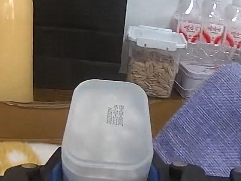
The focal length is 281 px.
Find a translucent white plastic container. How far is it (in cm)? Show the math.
Location: (108, 137)
Edges: (61, 154), (153, 154)
Span in the image = 153 − 61 = 92 px
True span ≈ 3.8 cm
Distance from the camera = focal length × true span / span in the image = 281 × 3.8 / 92 = 11.6 cm
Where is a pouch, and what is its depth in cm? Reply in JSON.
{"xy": [228, 118], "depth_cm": 16.3}
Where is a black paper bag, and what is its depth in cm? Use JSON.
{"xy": [78, 6], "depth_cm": 51.5}
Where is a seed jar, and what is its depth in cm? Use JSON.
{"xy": [154, 62], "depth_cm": 54.5}
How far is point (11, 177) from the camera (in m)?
0.089
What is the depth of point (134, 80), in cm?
56.5
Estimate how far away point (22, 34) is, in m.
0.422
